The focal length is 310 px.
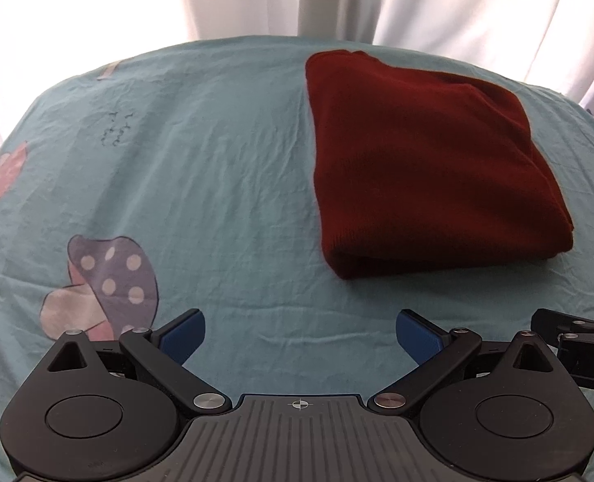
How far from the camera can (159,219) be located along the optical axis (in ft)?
0.82

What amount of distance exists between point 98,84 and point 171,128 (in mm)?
256

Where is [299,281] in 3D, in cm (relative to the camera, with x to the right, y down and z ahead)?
(0.1, 2.8, 21.4)

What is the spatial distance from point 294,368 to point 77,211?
0.27m

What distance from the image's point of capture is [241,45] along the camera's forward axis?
39.5 centimetres

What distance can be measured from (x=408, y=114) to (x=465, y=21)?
15.74 inches

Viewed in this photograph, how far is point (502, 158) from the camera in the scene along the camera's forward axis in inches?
7.81

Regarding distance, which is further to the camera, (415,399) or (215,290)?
(215,290)

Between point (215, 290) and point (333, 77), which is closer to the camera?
point (215, 290)

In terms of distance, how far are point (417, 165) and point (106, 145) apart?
1.122 ft

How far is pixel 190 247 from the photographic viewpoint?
0.768ft

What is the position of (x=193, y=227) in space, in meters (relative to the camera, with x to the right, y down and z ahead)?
(-0.085, -0.011, 0.244)

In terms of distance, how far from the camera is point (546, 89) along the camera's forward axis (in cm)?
36.3

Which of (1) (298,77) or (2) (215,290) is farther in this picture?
(1) (298,77)

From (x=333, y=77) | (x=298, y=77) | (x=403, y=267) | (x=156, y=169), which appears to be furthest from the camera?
(x=298, y=77)

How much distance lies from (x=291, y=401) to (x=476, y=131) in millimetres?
243

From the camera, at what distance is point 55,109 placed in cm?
38.6

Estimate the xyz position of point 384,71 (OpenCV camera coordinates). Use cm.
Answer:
(9.0, -17.4, 27.5)

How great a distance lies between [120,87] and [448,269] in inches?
19.11

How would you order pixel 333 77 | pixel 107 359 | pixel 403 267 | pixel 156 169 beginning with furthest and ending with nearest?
pixel 156 169 → pixel 333 77 → pixel 403 267 → pixel 107 359

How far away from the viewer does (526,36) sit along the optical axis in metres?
0.37

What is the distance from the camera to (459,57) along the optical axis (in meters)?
0.46

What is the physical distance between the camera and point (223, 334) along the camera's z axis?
19.9 cm
